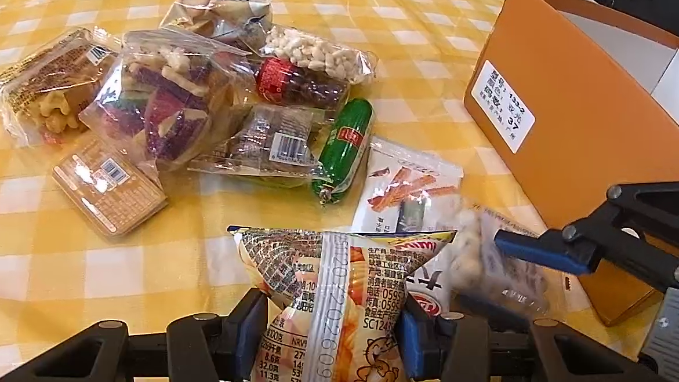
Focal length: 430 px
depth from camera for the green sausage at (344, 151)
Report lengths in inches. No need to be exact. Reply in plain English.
From the lens, the green sausage at (344, 151) is about 9in away.
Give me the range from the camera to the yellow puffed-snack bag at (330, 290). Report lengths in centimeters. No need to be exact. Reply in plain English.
Along the camera's viewing axis, the yellow puffed-snack bag at (330, 290) is 12cm out.
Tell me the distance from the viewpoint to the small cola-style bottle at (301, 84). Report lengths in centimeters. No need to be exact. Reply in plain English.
From the lens, the small cola-style bottle at (301, 84) is about 27cm away.
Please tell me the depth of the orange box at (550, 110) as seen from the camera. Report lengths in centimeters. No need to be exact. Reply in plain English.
The z-distance from the camera to the orange box at (550, 110) is 25cm.
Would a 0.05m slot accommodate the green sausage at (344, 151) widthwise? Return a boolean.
True
